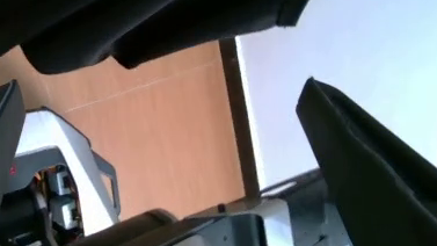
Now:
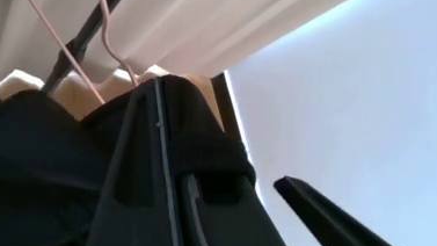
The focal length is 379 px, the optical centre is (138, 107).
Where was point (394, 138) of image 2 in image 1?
out of view
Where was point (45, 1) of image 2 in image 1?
out of view
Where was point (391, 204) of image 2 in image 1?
[363, 2]
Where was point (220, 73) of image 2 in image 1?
out of view
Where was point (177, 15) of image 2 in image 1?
out of view
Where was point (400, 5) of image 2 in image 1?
out of view
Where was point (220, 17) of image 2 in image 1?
out of view
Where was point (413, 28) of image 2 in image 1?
out of view
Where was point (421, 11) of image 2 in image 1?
out of view
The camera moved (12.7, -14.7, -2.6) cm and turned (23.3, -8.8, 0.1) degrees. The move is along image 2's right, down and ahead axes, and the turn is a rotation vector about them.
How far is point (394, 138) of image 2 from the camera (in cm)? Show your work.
In image 1: out of view, so can't triangulate
Estimated depth ≈ 107.5 cm
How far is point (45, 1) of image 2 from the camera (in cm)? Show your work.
In image 1: out of view, so can't triangulate
Estimated depth ≈ 94.4 cm
